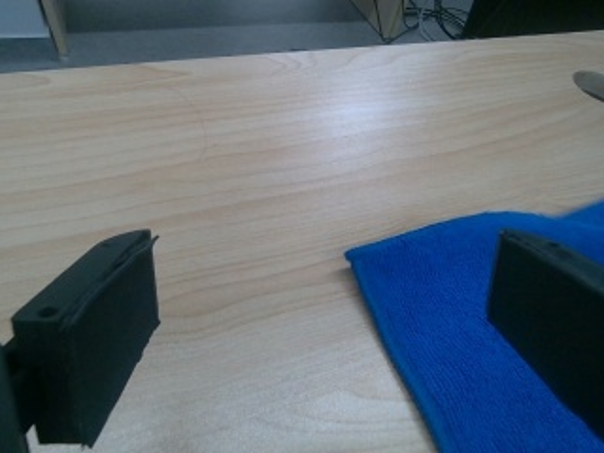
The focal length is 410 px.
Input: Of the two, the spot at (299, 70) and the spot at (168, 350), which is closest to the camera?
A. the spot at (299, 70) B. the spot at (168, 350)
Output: B
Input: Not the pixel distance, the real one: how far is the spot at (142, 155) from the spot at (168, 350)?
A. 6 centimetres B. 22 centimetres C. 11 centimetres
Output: C
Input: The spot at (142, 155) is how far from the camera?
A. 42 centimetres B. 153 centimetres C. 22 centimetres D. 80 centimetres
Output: C
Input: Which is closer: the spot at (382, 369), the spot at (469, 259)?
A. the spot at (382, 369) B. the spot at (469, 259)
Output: A
